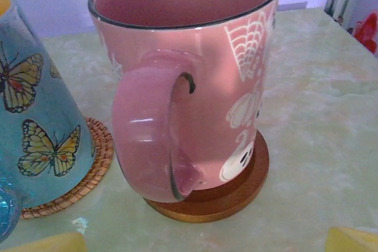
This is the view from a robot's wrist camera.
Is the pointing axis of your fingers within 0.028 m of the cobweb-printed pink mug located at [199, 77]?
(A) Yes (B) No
B
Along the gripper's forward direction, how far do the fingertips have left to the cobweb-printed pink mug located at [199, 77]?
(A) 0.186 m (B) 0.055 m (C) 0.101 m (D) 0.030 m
D
